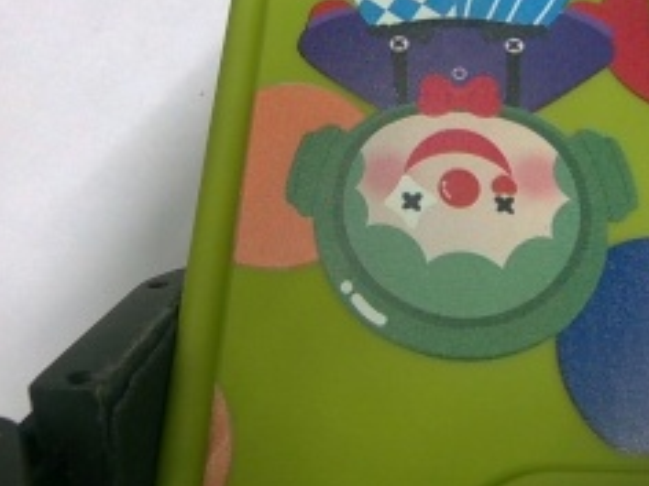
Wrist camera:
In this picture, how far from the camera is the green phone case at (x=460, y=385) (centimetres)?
6.8 centimetres
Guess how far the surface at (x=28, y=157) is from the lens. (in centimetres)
18.1 centimetres
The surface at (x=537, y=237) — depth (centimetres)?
7.2 centimetres
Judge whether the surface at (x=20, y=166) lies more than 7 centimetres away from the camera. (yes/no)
Yes
